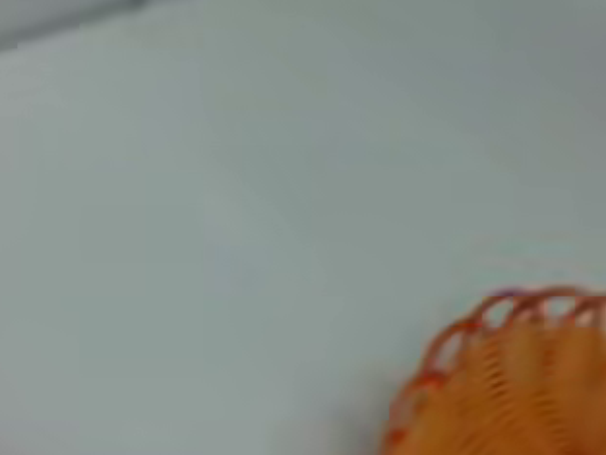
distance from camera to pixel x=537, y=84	64 centimeters
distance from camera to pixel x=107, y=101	50 centimeters
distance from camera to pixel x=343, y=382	42 centimeters
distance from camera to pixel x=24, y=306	40 centimeters
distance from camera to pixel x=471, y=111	59 centimeters
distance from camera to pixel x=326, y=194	50 centimeters
